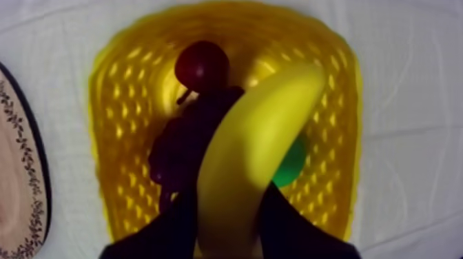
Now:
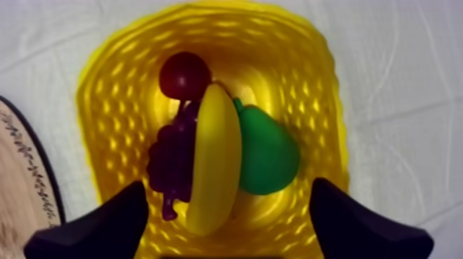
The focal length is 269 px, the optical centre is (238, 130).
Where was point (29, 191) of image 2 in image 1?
[16, 163]
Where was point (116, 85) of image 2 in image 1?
[130, 68]
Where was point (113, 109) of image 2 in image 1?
[123, 93]
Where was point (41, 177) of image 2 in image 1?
[32, 150]
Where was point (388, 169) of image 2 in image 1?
[380, 182]
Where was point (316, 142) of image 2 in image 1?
[325, 155]
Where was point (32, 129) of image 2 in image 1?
[26, 98]
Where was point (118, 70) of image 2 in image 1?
[135, 53]
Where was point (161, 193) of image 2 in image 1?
[159, 185]
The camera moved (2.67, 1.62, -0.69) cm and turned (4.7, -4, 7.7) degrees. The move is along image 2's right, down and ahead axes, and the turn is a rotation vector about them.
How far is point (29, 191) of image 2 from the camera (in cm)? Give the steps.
In image 1: (16, 163)
Lens distortion: too large to triangulate
Depth ≈ 25.9 cm
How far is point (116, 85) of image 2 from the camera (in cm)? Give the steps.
In image 1: (130, 68)
Lens distortion: too large to triangulate
Depth ≈ 19.8 cm
